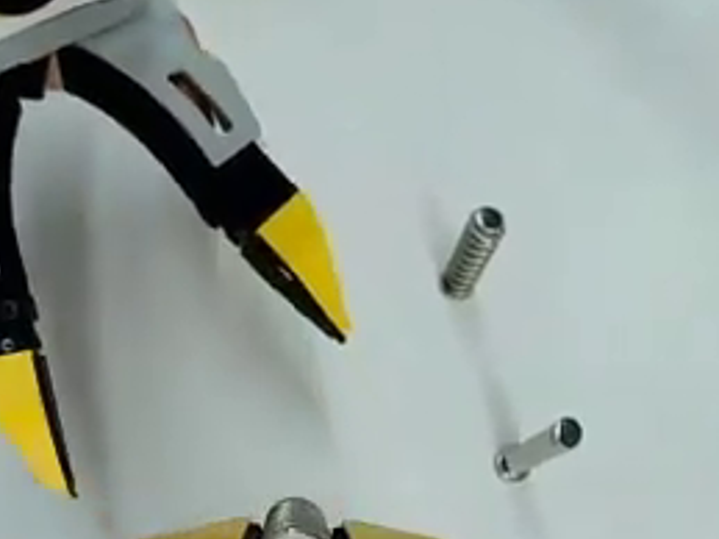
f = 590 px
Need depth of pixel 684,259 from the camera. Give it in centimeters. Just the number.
31.7

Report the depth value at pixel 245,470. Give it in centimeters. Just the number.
22.7

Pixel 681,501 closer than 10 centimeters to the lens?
No

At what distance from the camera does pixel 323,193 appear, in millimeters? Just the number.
308

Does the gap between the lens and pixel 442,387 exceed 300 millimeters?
No

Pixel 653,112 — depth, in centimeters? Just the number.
38.2

